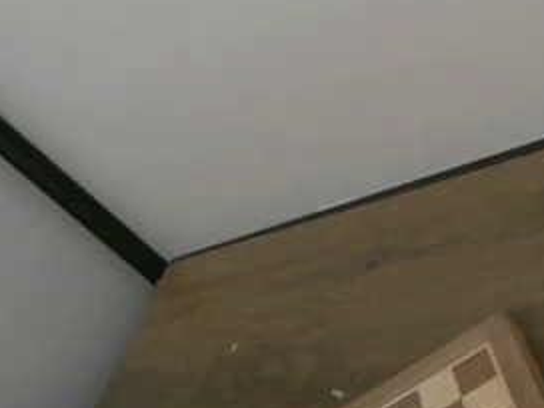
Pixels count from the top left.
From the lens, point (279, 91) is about 817 mm away.
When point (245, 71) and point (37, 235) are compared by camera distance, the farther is point (37, 235).
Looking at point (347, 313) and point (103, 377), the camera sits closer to point (347, 313).
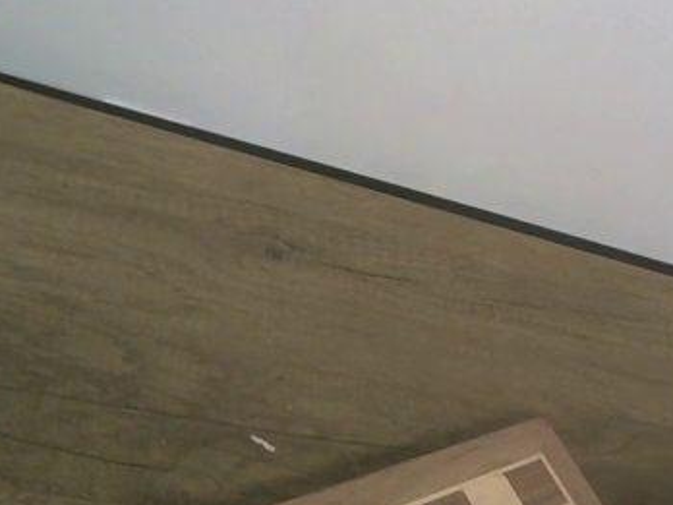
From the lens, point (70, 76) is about 576 mm away.
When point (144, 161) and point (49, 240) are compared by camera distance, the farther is point (144, 161).
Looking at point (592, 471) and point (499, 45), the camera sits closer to point (592, 471).
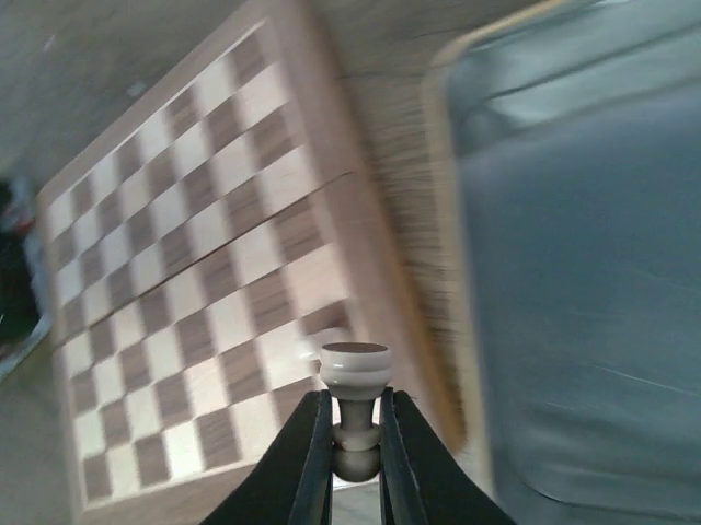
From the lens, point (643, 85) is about 174 mm away.
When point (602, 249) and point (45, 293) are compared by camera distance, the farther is point (45, 293).
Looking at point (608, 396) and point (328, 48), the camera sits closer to point (608, 396).
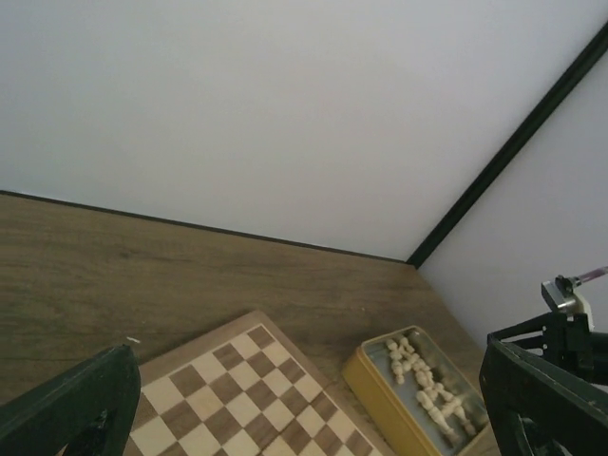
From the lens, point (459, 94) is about 748 mm away.
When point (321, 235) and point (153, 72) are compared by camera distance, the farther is point (321, 235).
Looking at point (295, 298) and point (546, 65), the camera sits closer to point (295, 298).
